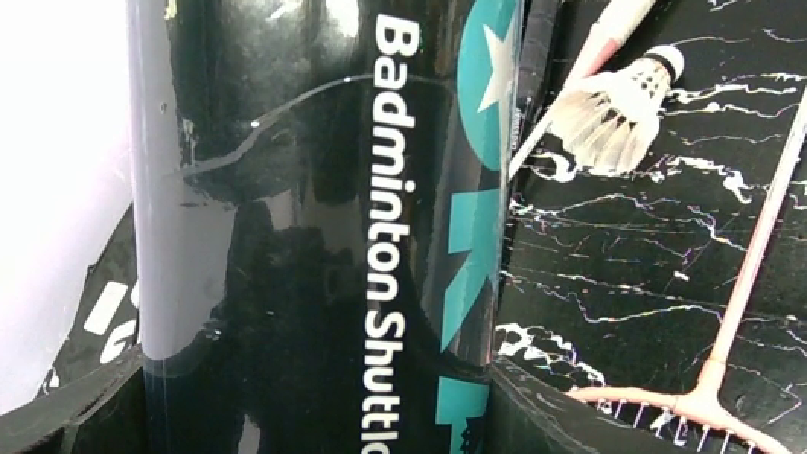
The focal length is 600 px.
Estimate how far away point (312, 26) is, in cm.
7.7
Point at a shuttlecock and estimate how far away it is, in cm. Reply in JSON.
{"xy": [599, 119], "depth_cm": 38.3}
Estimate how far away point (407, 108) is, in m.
0.082
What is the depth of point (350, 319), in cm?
8.7
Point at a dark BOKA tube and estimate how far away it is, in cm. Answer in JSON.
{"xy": [325, 46], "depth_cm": 7.8}
